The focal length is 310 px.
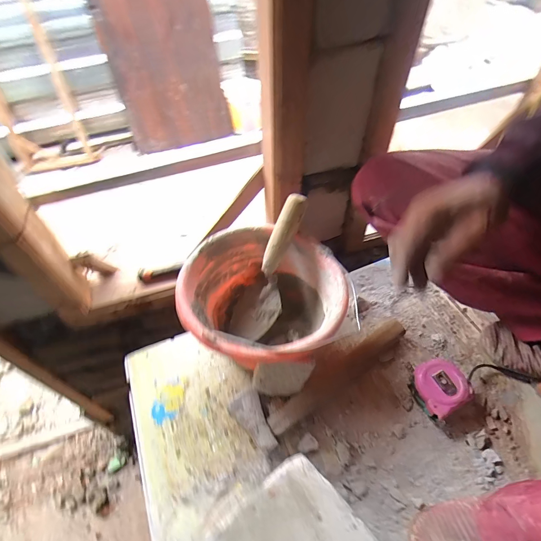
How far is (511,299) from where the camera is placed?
471 mm

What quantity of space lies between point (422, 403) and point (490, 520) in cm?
16.2

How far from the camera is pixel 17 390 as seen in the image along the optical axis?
1.290 meters

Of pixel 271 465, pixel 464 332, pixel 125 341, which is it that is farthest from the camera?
pixel 125 341

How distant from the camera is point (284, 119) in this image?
47.5 cm

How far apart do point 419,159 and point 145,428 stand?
1.889ft

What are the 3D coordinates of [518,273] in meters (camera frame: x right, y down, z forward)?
(0.346, 0.004, 0.439)

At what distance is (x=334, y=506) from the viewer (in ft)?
1.173

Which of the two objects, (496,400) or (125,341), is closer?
(496,400)

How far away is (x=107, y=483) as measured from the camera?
1.092 meters

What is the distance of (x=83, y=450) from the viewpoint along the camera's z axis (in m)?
1.151

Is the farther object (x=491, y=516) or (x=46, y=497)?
(x=46, y=497)

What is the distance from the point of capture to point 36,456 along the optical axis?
3.743 ft

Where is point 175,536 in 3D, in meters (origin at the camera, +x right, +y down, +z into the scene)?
(-0.121, 0.340, 0.402)

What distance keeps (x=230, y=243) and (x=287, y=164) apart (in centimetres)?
16.5

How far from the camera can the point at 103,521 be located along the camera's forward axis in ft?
3.394

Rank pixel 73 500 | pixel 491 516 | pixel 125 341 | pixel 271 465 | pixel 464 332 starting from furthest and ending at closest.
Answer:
pixel 73 500
pixel 125 341
pixel 464 332
pixel 271 465
pixel 491 516

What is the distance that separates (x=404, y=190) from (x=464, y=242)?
0.488ft

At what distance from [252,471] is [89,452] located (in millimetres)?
1014

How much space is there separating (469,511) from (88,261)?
0.736 metres

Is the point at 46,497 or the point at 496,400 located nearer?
the point at 496,400

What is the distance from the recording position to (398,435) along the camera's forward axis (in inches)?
18.37

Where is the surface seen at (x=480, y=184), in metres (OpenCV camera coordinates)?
(0.207, -0.085, 0.310)
